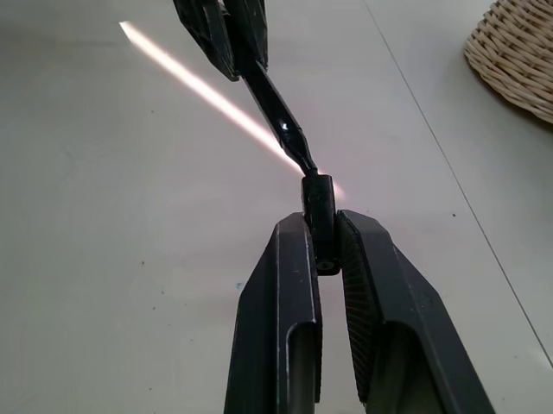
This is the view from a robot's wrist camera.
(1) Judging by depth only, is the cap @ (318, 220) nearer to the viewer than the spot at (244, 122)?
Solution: yes
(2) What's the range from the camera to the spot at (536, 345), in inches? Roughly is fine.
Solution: 9 in
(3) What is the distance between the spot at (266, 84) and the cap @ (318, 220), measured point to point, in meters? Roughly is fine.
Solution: 0.06 m
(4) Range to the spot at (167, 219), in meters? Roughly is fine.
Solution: 0.21 m
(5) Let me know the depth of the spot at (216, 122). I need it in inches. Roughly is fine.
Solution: 10 in
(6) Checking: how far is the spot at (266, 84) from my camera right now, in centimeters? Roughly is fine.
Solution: 13 cm
